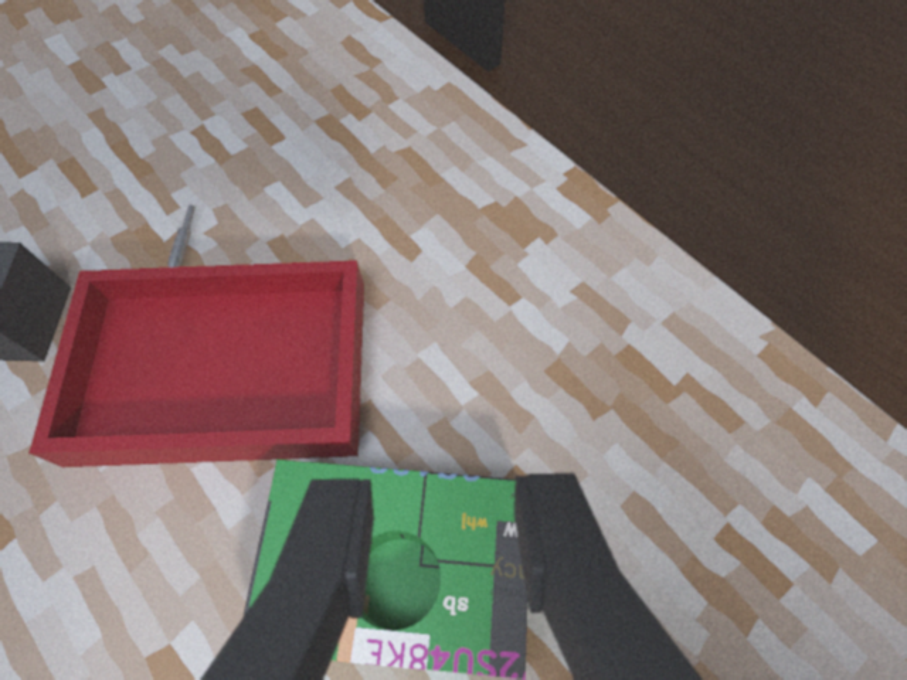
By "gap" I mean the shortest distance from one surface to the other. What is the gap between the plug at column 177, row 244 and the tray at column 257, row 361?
11 mm.

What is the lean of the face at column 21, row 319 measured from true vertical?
0°.

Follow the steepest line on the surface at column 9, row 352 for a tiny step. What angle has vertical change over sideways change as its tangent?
90°.

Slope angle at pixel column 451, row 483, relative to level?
0°.

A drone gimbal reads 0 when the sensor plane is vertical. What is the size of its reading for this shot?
64°.

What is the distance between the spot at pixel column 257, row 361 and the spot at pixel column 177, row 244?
91 mm.

